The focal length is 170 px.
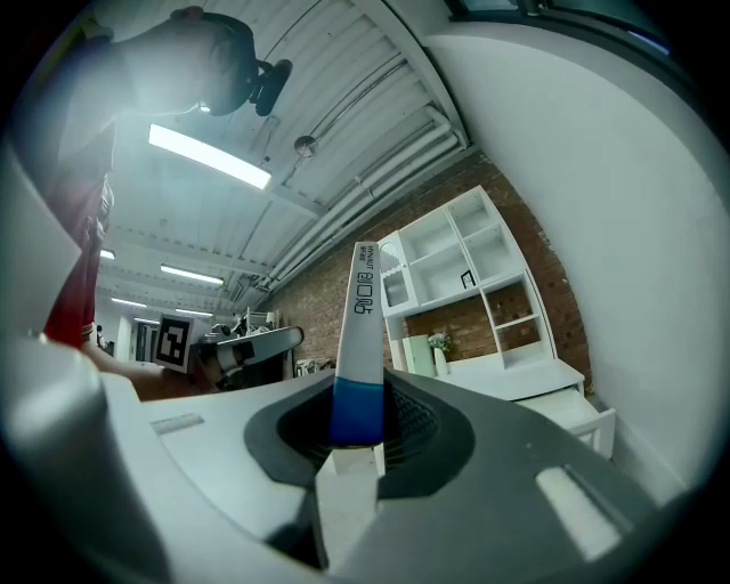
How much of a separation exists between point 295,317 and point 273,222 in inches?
63.68

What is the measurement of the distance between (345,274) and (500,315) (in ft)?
5.718

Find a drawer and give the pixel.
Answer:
[577,412]

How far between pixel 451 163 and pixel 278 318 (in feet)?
12.589

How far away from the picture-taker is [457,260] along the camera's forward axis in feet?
4.096

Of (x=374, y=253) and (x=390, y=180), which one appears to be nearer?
(x=374, y=253)

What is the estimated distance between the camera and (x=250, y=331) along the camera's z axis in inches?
105.39

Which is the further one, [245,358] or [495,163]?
[495,163]

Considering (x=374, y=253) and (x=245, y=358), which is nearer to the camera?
(x=374, y=253)

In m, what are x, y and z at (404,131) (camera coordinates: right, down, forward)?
(0.418, -1.610, 1.419)

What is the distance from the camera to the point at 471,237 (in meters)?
1.006

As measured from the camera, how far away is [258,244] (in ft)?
8.943

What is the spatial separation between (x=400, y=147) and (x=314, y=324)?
255.8 cm

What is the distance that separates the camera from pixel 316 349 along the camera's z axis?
2349 mm

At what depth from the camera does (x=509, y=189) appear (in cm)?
107.7

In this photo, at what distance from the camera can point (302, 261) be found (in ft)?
8.855

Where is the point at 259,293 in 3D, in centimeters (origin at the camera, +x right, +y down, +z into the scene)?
(-256.8, 19.0, 384.8)

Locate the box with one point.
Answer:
(359, 341)

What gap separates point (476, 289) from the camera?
3.124ft
